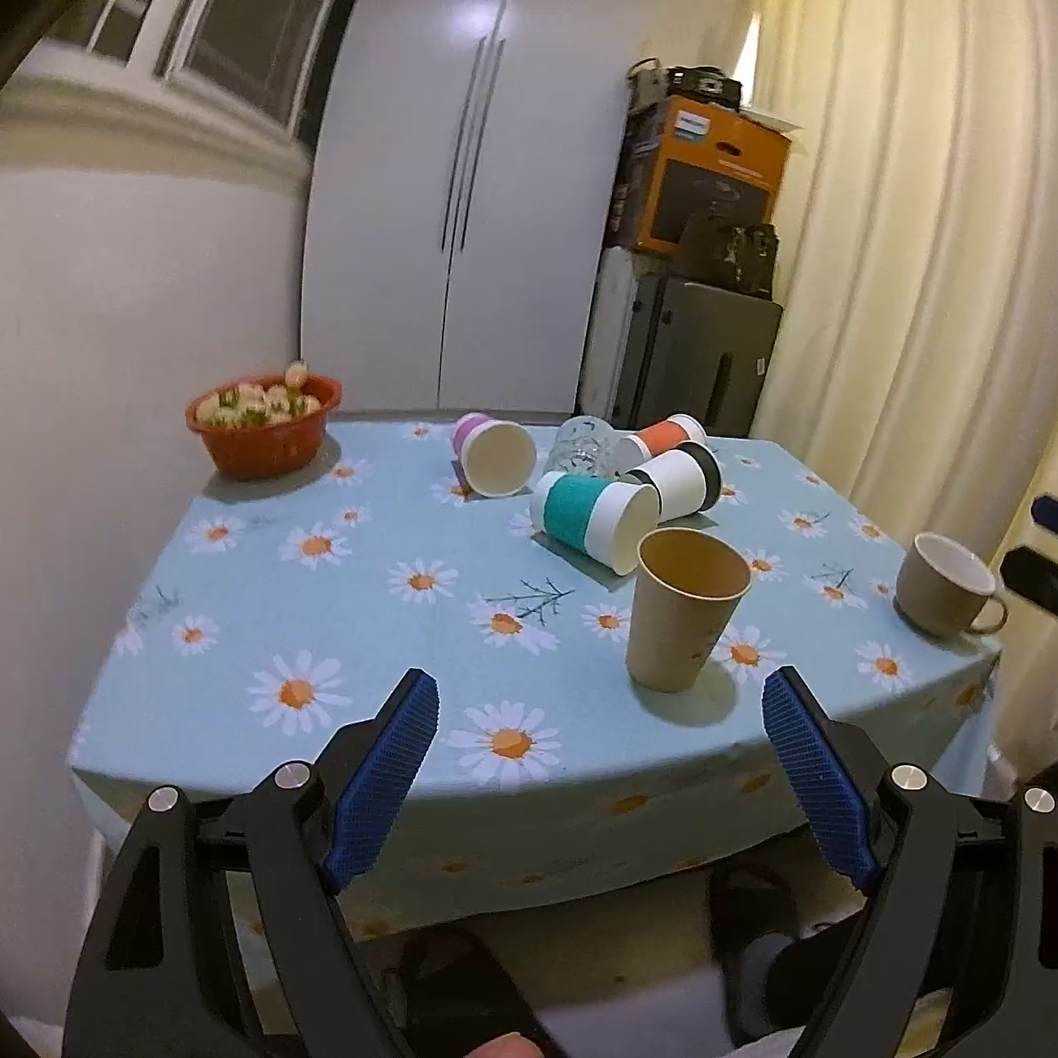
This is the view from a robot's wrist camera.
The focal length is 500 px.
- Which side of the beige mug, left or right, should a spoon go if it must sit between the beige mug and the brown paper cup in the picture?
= left
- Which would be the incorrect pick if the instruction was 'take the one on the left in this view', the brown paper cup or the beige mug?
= the beige mug
